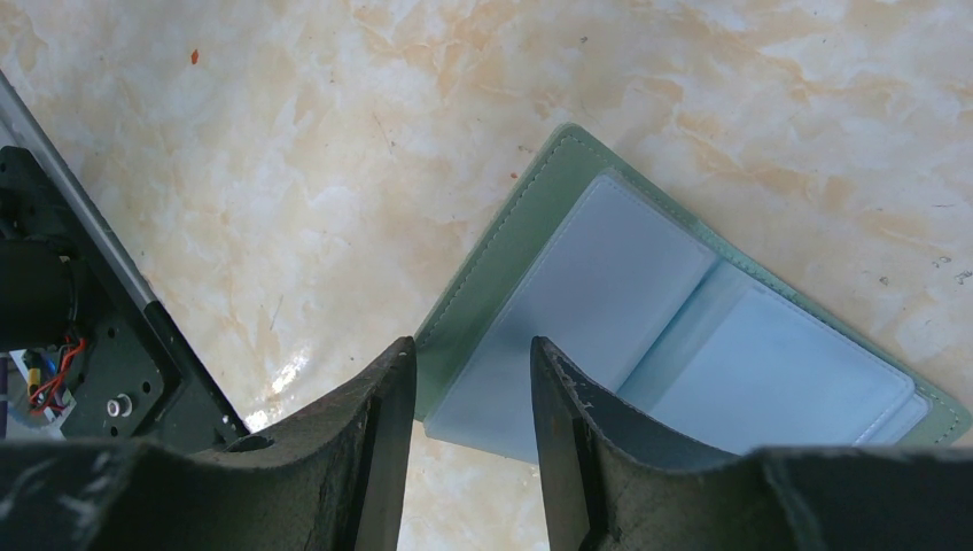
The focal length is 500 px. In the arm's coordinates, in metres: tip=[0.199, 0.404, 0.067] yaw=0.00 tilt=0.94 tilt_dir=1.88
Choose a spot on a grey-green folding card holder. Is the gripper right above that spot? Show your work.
Grey-green folding card holder: pixel (599, 270)
Going straight down, the gripper lands at: (478, 345)
Error right in the picture ≈ 0.035 m
Error up in the picture ≈ 0.023 m
Picture right, in the arm's axes = (cos(yaw), sin(yaw)) = (cos(0.00), sin(0.00)) = (1.000, 0.000)
Picture up, in the arm's axes = (-sin(yaw), cos(yaw)) = (0.000, 1.000)
Move = error right · picture right + error up · picture up = 0.035 · (1.000, 0.000) + 0.023 · (0.000, 1.000) = (0.035, 0.023) m
Goal = tip + move = (0.199, 0.404) + (0.035, 0.023) = (0.234, 0.427) m
Distance to move = √(0.035² + 0.023²) = 0.042 m
Lined up (within 0.02 m)? 0.042 ≥ 0.02, so no
